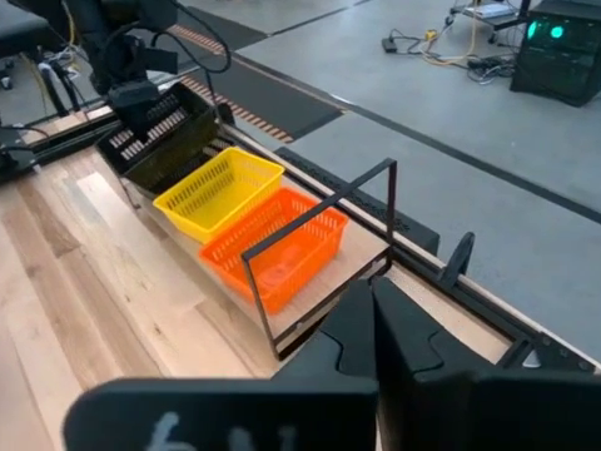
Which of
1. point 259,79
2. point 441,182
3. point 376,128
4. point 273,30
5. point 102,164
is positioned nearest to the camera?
point 102,164

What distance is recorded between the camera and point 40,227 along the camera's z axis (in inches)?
27.64

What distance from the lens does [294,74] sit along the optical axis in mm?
3137

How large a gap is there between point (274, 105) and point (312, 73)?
1.808 feet

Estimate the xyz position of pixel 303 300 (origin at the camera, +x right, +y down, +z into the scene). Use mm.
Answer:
(5, 90, 489)

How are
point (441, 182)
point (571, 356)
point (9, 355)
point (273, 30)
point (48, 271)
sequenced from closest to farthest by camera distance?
point (571, 356) → point (9, 355) → point (48, 271) → point (441, 182) → point (273, 30)

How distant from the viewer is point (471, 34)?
3.355m

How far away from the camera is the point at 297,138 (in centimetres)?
245.9

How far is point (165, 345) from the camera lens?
1.679 feet

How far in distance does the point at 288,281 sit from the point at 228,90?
2856mm

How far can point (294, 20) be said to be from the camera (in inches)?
158.98

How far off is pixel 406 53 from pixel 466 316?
3.199 meters

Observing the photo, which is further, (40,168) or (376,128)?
(376,128)

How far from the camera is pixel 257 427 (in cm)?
3.5

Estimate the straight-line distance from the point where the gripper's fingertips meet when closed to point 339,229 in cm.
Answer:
38.2

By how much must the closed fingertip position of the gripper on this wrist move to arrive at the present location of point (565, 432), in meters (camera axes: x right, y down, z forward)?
(0.006, -0.001, -0.074)

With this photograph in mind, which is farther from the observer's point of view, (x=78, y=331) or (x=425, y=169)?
(x=425, y=169)

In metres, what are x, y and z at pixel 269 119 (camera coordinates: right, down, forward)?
(-0.196, -0.692, 2.662)

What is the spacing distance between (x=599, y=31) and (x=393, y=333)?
2900mm

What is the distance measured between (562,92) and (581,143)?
1.658 ft

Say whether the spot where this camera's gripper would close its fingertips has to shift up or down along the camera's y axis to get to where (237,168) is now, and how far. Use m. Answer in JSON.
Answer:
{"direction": "up", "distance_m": 0.107}

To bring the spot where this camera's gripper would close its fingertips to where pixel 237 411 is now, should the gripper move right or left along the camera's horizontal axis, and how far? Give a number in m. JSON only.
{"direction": "left", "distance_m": 0.023}

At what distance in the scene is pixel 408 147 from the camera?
7.443ft

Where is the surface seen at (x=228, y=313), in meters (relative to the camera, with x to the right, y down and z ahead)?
(-0.094, 0.116, 0.535)

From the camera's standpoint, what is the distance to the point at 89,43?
0.525 m

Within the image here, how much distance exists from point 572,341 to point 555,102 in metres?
1.797

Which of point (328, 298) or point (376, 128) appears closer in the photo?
point (328, 298)
